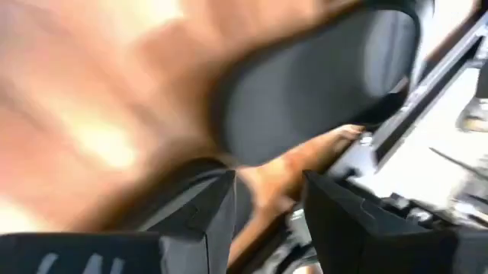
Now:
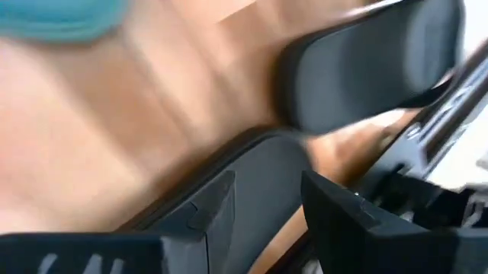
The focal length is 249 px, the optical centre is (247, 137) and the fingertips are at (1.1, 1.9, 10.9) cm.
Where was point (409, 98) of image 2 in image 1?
[365, 106]
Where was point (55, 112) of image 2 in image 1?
out of view
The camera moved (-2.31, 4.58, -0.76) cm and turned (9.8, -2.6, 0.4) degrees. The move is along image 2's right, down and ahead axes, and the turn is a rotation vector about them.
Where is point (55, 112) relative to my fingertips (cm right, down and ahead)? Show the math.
Match in image 1: out of view, so can't triangulate
Depth ≈ 13.1 cm
Right of the camera ≈ -10.3 cm
Down from the camera ≈ -1.4 cm
From the fingertips = (right, down, depth) − fingertips = (-10.3, -1.4, 13.1) − (1.1, 1.9, 10.9) = (-11.4, -3.3, 2.2) cm
If I closed now, would that point be between the fingertips? no
